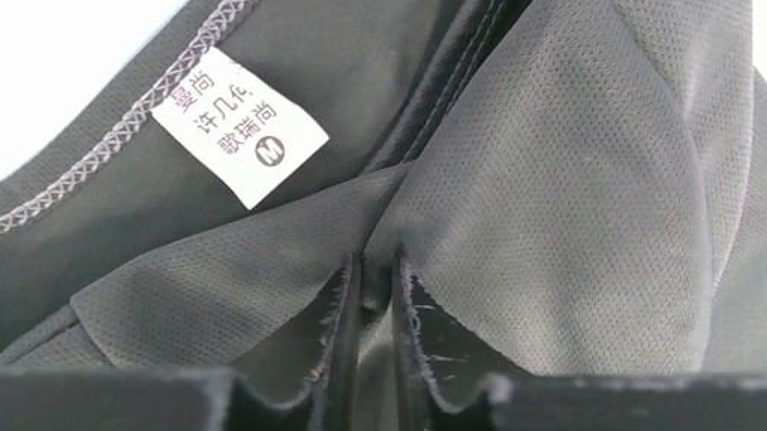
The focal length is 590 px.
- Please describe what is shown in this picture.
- A dark two-fingered gripper is positioned over a crumpled grey garment that has a small white label with printed characters.
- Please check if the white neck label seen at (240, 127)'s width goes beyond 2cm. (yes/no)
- yes
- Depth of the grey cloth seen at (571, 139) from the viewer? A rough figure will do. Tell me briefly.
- Depth: 14cm.
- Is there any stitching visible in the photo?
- Yes, there is.
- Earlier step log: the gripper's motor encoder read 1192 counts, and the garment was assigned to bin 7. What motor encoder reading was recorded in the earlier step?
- 1192 counts
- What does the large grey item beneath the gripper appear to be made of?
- Textured knit fabric
